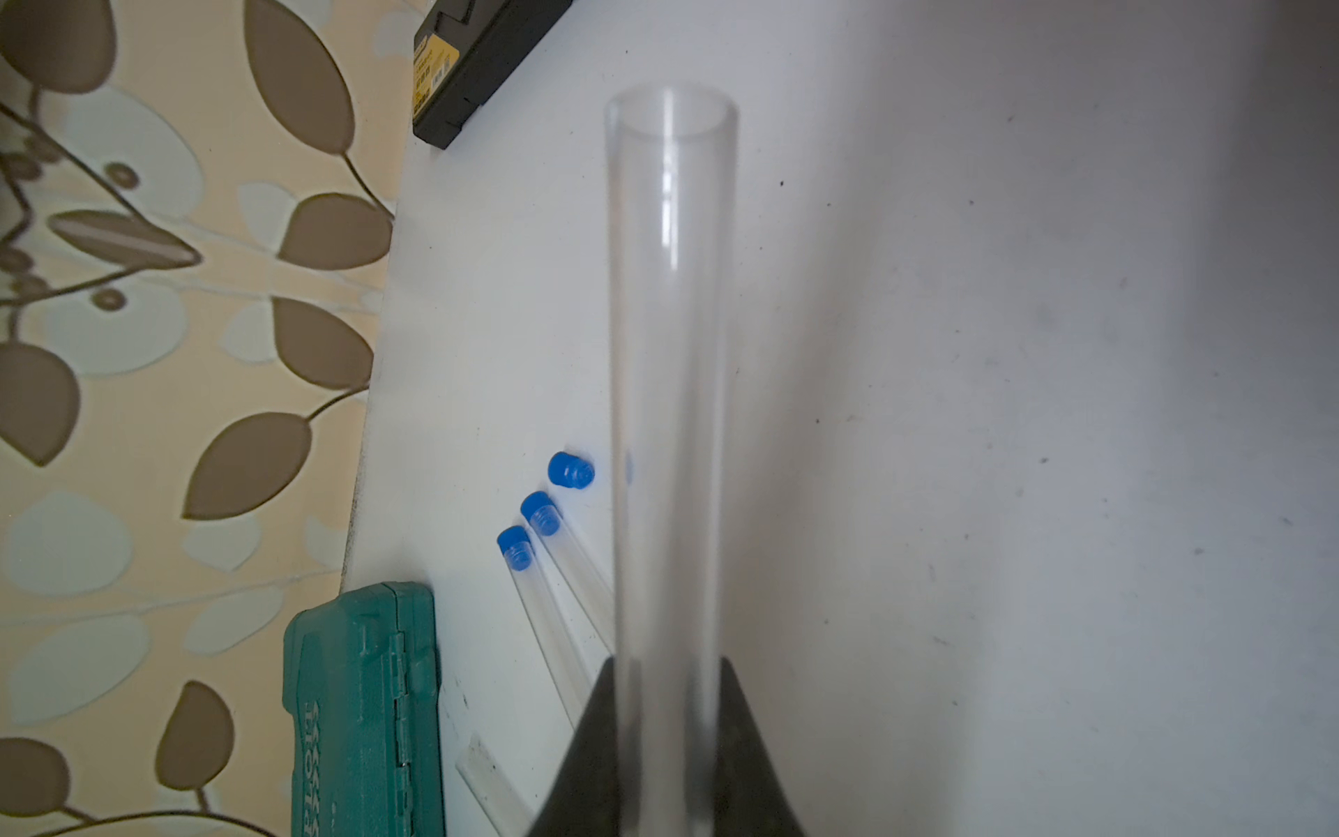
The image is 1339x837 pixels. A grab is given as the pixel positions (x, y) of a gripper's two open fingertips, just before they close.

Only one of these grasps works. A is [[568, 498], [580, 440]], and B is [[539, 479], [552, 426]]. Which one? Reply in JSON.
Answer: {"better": "A", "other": "misses"}

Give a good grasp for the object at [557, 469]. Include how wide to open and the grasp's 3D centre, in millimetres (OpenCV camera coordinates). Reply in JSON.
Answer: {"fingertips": [[568, 506], [587, 435]], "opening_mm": 37, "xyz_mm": [-46, 26, 238]}

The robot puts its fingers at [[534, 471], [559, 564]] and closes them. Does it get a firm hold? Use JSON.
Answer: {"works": true}

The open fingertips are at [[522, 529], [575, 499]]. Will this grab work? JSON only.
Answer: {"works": false, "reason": "blocked"}

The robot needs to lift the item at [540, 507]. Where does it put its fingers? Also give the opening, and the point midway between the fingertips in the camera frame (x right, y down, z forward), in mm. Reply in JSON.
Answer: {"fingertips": [[538, 478], [557, 552]], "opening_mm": 40, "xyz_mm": [-65, 49, 252]}

